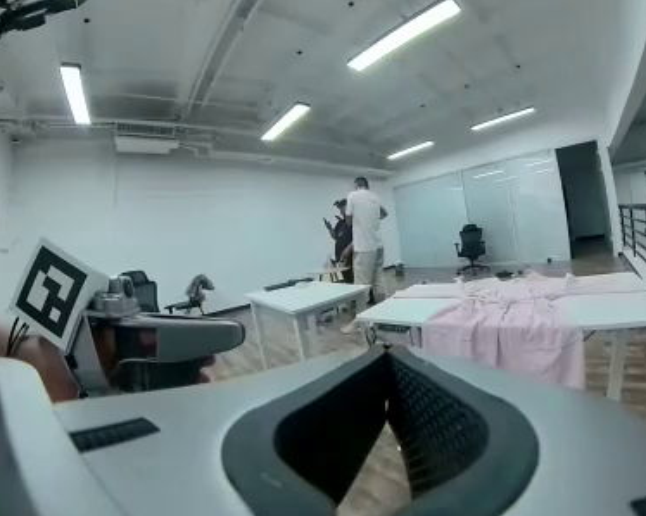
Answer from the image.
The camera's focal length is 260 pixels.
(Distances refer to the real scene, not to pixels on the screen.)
Q1. From pixel (557,90), how far is pixel (515,159)?
A1. ~1.58m.

Q2. From pixel (316,180), how far is pixel (546,240)?
A2. ~4.94m.

Q3. From pixel (294,100), how far is pixel (242,363)?
A3. ~3.86m.

Q4. Check if pixel (515,159) is closer to camera than pixel (316,180).
A4. Yes.

Q5. Can you tell how far pixel (557,90) is from the camera?
A5. ~2.81m.

Q6. Given pixel (546,240) and pixel (341,9), return the one closer to the camera.
A6. Pixel (341,9).

Q7. Taking 5m as the threshold, is pixel (242,363) beyond it from the camera?
A7. No.

Q8. Estimate the camera's range to pixel (294,100).
A8. ~3.92m.

